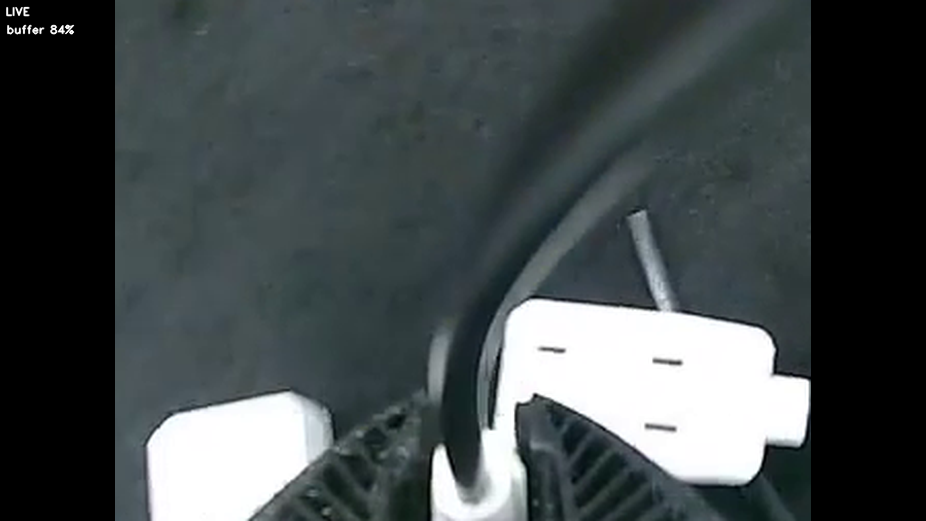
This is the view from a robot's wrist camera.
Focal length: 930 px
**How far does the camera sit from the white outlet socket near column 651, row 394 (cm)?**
16.3

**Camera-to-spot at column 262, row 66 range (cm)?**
22.6

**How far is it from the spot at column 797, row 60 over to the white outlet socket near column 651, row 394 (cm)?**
8.6

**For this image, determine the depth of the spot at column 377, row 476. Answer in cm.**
11.2

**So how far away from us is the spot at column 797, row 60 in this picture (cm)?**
20.0

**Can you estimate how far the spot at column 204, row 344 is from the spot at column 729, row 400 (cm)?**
11.5

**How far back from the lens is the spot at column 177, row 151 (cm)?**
22.5

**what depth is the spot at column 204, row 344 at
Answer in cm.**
21.1

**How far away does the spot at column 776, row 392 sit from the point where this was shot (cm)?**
16.6

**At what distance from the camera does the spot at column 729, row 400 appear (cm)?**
16.3

